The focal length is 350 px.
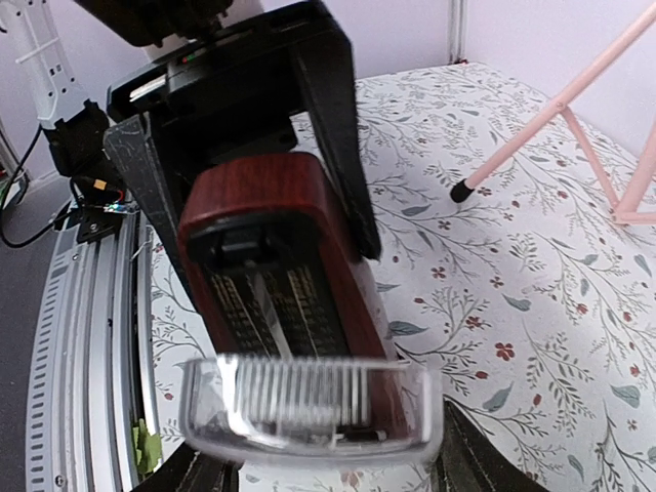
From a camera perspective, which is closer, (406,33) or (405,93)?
(405,93)

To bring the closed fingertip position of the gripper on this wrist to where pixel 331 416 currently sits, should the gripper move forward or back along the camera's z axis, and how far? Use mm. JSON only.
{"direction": "back", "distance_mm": 30}

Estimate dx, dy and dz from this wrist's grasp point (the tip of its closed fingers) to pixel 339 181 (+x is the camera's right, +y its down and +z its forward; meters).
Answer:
(0.002, -0.072, 0.017)

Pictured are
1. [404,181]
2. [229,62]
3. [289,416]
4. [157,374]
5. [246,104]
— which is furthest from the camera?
[404,181]

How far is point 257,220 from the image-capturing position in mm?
78

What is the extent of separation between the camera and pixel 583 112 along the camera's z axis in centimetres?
48.0

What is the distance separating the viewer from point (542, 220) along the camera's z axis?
0.331 m

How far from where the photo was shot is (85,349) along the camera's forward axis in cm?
27.7

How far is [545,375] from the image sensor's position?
0.222 metres

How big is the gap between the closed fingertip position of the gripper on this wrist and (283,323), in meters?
0.033

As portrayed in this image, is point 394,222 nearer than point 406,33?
Yes

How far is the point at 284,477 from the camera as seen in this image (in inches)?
7.81

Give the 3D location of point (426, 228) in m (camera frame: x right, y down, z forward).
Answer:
(0.098, -0.016, 0.342)

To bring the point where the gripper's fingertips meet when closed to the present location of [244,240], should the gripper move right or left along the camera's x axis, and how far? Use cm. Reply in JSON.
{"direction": "left", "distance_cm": 2.0}

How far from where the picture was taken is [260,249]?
0.078 m

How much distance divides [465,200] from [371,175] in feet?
0.379

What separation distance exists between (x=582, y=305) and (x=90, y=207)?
1.956ft

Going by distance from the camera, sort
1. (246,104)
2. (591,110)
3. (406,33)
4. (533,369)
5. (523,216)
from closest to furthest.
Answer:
1. (246,104)
2. (533,369)
3. (523,216)
4. (591,110)
5. (406,33)

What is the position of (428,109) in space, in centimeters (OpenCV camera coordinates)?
(16.1, -21.7, 52.1)

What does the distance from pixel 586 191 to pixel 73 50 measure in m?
0.846

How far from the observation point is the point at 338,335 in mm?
102

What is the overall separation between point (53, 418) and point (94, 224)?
25.5cm

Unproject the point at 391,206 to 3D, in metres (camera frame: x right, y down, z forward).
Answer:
(0.066, -0.040, 0.370)

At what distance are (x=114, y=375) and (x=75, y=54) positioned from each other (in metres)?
0.571

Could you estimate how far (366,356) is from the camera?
11.1cm

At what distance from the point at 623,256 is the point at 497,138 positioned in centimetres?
24.5
